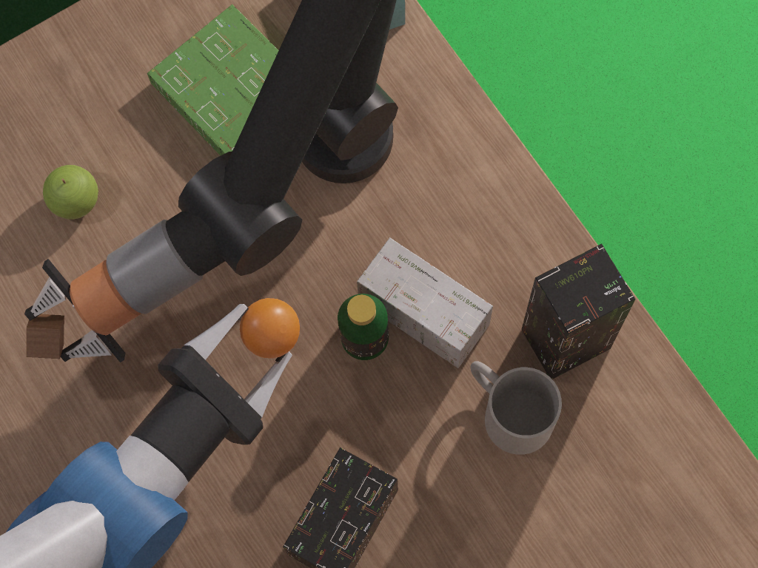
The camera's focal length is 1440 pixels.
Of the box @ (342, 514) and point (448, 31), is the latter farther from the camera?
Yes
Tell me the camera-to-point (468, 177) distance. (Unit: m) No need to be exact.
1.7 metres
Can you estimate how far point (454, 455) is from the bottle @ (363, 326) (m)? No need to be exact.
0.2 metres
